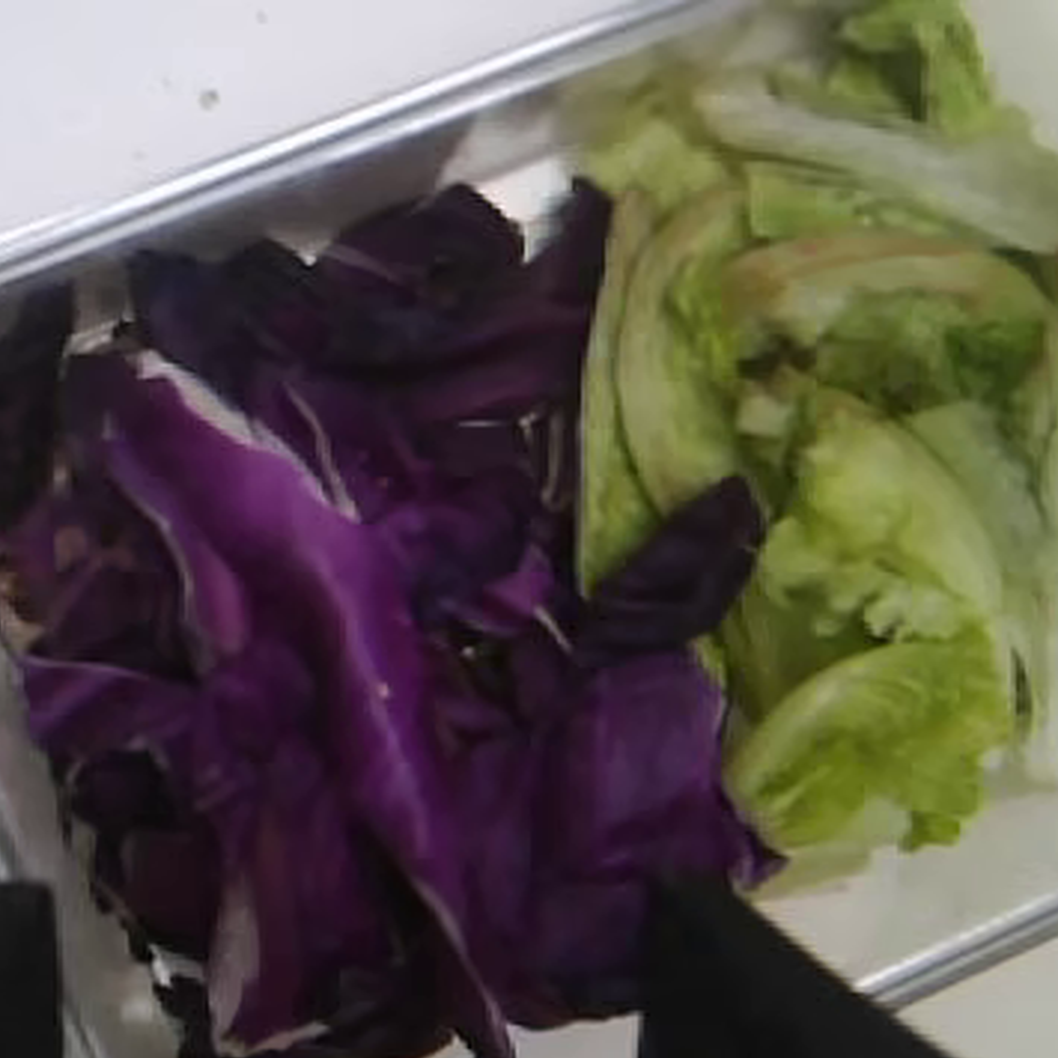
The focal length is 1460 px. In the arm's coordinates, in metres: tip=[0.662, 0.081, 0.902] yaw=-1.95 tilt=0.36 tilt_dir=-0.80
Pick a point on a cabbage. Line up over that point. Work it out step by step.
Cabbage: pixel (344, 716)
Going straight down, the gripper lands at: (260, 828)
Gap right in the image ≈ 0.011 m
Gap up in the image ≈ 0.015 m
Image right, in the arm's axes = (cos(yaw), sin(yaw)) = (cos(-1.95), sin(-1.95)) = (-0.370, -0.929)
Image up, in the arm's axes = (-sin(yaw), cos(yaw)) = (0.929, -0.370)
Move = gap right · image right + gap up · image up = 0.011 · (-0.370, -0.929) + 0.015 · (0.929, -0.370) = (0.010, -0.016) m
Target = tip + move = (0.662, 0.081) + (0.010, -0.016) = (0.672, 0.065) m
Length of the move = √(0.010² + (-0.016)²) = 0.019 m
Lined up before the move (within 0.02 m)? 0.019 < 0.02, so yes
